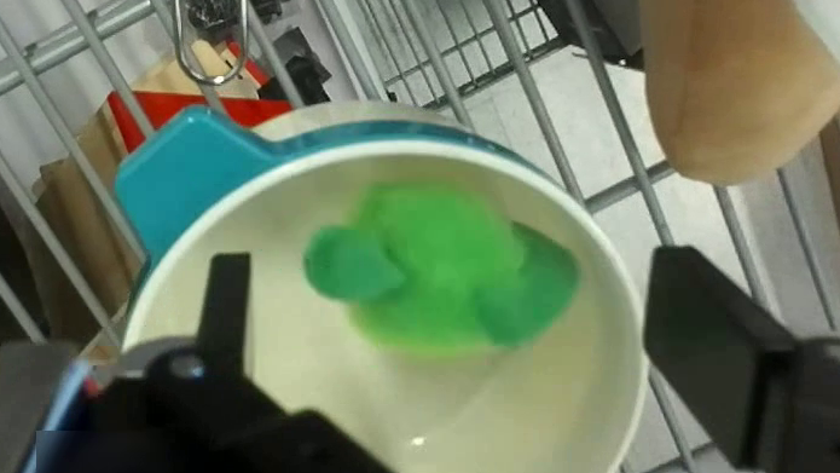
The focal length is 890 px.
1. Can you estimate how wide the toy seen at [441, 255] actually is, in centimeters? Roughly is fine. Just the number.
5
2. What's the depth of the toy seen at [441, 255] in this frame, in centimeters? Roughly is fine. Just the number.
21
